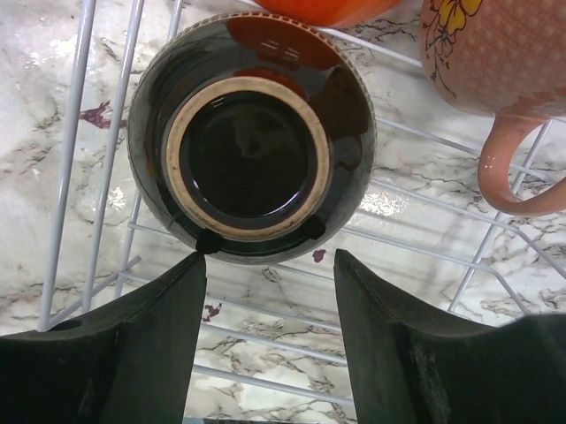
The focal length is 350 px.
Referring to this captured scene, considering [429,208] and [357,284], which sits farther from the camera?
[429,208]

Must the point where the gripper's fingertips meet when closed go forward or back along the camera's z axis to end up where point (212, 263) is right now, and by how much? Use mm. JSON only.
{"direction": "forward", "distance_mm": 68}

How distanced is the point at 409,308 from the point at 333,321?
160mm

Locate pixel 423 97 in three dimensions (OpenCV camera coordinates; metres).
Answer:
(0.077, -0.065, 0.193)

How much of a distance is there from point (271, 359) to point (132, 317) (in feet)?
0.596

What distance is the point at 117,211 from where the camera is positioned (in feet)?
0.668

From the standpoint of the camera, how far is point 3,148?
190mm

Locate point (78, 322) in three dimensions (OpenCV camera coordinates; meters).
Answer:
(-0.047, 0.025, 0.078)

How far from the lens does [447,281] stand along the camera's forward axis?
9.06 inches

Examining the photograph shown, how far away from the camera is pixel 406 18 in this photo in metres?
0.181

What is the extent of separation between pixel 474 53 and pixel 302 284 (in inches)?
6.17

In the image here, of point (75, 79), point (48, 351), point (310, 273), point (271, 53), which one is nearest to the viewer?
point (48, 351)

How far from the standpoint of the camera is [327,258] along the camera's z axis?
22.0 cm

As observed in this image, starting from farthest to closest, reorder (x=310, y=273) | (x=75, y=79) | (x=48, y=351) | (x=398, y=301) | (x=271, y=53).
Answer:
1. (x=310, y=273)
2. (x=75, y=79)
3. (x=271, y=53)
4. (x=398, y=301)
5. (x=48, y=351)

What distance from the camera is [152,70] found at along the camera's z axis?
0.378ft

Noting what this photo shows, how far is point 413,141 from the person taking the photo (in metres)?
0.201

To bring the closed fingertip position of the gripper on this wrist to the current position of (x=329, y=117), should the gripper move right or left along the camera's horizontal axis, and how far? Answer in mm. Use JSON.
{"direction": "right", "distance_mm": 21}

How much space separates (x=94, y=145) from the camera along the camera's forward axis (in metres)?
0.192

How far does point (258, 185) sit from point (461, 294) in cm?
18.3

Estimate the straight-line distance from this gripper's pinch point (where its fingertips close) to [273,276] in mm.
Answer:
76

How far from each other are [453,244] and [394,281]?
0.044 m

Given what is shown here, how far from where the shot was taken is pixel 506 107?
0.126 m

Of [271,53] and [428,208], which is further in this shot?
[428,208]

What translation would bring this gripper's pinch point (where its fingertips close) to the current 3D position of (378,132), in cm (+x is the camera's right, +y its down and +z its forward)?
(5.9, -6.6, 4.9)

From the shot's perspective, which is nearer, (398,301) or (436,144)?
(398,301)

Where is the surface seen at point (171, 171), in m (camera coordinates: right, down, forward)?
(-0.038, -0.014, 0.115)

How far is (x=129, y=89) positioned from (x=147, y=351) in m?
0.151
